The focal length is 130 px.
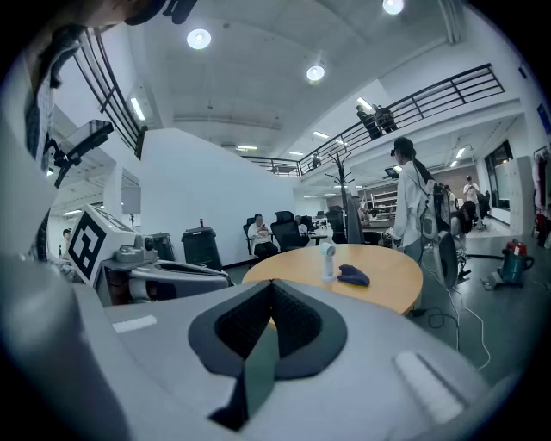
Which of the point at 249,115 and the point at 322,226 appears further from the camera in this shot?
the point at 322,226

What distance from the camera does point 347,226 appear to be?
3.859 feet

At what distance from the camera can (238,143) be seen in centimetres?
606.7

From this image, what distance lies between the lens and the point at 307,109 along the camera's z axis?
4.02 metres

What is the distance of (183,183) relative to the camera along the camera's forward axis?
7.524 ft

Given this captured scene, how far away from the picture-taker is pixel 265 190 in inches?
128.57

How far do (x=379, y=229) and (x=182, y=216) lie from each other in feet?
10.64

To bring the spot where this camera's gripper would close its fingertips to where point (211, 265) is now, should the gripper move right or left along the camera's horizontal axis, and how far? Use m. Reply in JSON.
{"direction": "left", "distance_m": 1.044}

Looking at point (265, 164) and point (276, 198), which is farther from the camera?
point (265, 164)

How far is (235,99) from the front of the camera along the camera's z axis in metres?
3.44

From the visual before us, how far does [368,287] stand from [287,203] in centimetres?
323.4

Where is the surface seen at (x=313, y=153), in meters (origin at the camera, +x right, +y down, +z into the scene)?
(1.660, -2.746, 5.204)

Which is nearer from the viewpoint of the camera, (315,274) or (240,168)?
(315,274)

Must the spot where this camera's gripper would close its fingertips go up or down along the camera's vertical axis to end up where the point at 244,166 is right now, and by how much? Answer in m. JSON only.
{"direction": "up", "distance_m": 1.288}

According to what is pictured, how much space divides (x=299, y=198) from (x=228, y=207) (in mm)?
4318

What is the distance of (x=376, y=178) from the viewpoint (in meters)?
4.32

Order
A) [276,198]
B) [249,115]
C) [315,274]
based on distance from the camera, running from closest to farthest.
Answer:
[315,274] → [276,198] → [249,115]

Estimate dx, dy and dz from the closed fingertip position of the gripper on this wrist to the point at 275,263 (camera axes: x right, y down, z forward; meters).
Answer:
(0.004, 0.275, 0.787)

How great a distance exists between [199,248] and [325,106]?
543.6cm

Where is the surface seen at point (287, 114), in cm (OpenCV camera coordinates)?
(47.1, -415.4, 449.3)

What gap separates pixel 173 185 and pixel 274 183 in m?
2.38

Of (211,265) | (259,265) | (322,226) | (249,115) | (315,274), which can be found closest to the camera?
(315,274)

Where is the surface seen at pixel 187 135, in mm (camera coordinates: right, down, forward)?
(-2007, -1850, 2337)

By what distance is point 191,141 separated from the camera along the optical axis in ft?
7.85

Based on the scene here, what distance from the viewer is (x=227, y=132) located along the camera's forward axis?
510.6 centimetres

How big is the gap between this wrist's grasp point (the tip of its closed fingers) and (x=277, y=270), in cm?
71.1

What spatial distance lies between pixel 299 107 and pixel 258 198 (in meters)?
4.15
